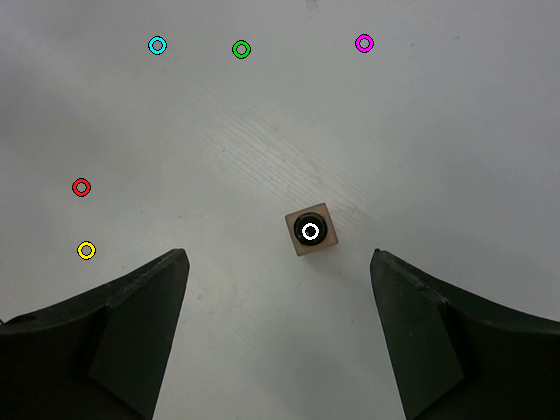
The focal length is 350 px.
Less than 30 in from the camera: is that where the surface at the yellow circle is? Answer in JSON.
{"answer": true}

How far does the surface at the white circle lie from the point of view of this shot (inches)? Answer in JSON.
{"answer_in": 8.8}

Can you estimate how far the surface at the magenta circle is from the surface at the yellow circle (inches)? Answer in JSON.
{"answer_in": 13.1}

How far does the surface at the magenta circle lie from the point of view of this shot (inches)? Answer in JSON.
{"answer_in": 12.6}

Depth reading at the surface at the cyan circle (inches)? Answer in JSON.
{"answer_in": 13.6}

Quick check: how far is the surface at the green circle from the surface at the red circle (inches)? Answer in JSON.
{"answer_in": 8.3}

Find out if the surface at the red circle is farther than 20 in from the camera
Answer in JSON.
{"answer": false}

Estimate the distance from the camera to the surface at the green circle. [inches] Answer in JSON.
{"answer_in": 13.2}

